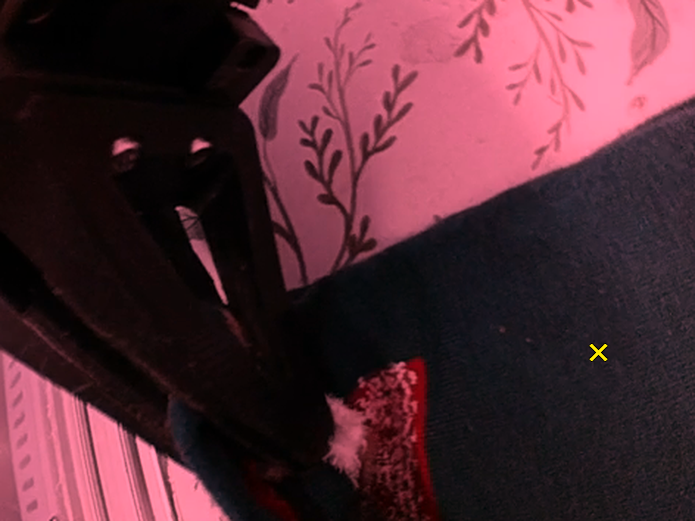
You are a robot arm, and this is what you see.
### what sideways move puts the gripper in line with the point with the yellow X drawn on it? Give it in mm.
47 right

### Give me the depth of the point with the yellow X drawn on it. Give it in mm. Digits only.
73

